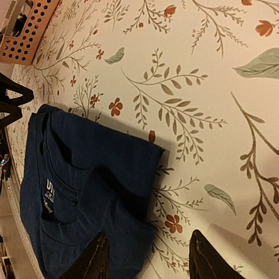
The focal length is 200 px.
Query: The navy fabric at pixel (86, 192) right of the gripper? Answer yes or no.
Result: No
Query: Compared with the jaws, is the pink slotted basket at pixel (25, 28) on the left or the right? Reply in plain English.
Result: Relative to my fingers, the pink slotted basket at pixel (25, 28) is on my left.
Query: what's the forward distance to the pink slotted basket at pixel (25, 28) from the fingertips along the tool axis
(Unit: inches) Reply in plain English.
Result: Depth-wise, along the approach, the pink slotted basket at pixel (25, 28) lies in front of the fingers by 12.0 in.
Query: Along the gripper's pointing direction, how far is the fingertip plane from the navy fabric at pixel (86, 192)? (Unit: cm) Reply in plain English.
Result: In the pointing direction, the distance still to close between the jaws and the navy fabric at pixel (86, 192) is 4.4 cm.
